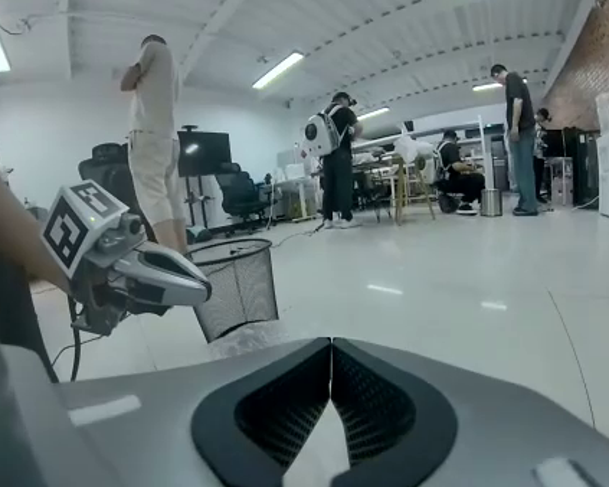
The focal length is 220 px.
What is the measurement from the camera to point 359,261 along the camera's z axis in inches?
44.68

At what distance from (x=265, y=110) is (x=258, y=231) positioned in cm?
281.4

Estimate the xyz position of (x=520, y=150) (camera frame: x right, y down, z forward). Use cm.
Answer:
(207.6, -91.6, 139.2)

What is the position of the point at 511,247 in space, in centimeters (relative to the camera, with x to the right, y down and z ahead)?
(113.2, 2.8, 87.6)

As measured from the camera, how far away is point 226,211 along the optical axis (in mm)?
3143

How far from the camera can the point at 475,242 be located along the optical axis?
1.079 metres

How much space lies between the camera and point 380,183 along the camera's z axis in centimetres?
455.6

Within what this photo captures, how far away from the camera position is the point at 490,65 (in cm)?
252.5

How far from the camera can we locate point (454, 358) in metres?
0.358

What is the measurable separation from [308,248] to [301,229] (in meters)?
1.162

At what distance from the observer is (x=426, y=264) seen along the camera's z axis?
0.915 m

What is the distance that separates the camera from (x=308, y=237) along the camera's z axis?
2.146 m

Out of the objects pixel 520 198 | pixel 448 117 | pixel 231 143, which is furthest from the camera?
pixel 448 117

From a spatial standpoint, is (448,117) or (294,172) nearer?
(294,172)

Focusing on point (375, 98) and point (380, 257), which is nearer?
point (380, 257)

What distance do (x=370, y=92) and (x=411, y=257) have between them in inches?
195.81

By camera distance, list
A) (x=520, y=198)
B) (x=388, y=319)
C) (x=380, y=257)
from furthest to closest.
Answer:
(x=520, y=198), (x=380, y=257), (x=388, y=319)

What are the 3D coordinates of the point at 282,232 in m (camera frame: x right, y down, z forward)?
(-0.278, -0.138, 2.778)

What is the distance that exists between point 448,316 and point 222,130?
4.304 meters

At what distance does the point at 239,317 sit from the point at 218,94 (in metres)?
4.476

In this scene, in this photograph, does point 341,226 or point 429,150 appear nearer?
point 429,150

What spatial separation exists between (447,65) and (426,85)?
102.9 cm

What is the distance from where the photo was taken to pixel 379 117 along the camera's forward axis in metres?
5.181
